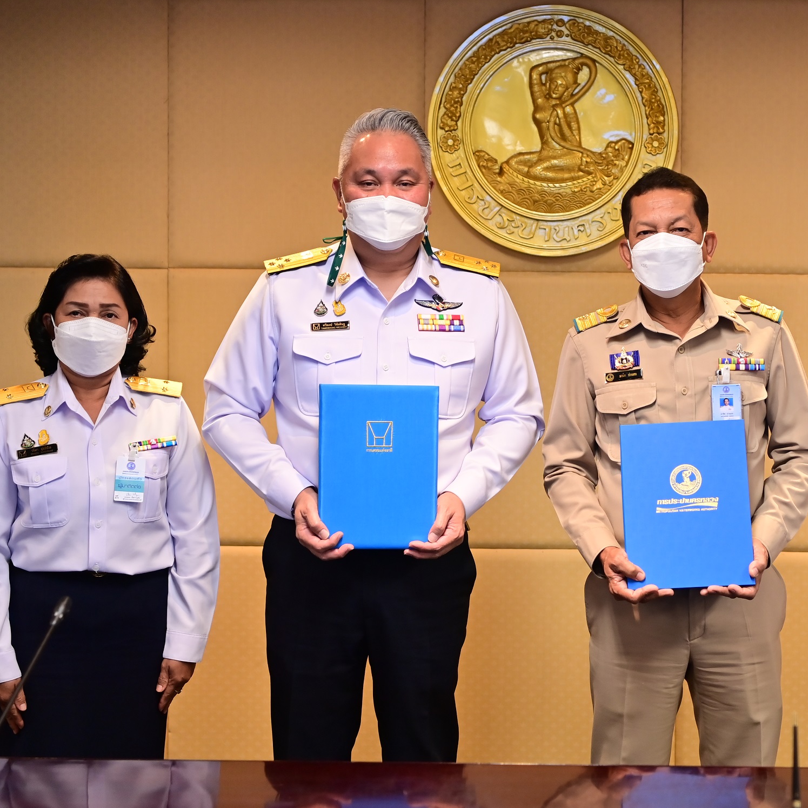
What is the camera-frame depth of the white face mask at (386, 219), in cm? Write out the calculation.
Edge pixels: (345, 223), (425, 223)
Physical size parallel to the image plane ≈ 15.0 cm
Size in the image = 425 - 345 = 80 px
Focal length ≈ 1870 px
Distance from the camera = focal length · physical size / size in the image = 1870 · 15.0 / 80 = 350.6 cm
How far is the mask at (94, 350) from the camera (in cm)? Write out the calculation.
Edge pixels: (51, 342), (127, 342)
Physical size parallel to the image plane ≈ 14.1 cm
Size in the image = 127 - 51 = 76 px
Distance from the camera = focal length · physical size / size in the image = 1870 · 14.1 / 76 = 346.9 cm
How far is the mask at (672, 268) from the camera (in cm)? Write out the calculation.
Edge pixels: (631, 265), (704, 265)
Physical size parallel to the image plane ≈ 13.7 cm
Size in the image = 704 - 631 = 73 px
Distance from the camera = focal length · physical size / size in the image = 1870 · 13.7 / 73 = 350.9 cm
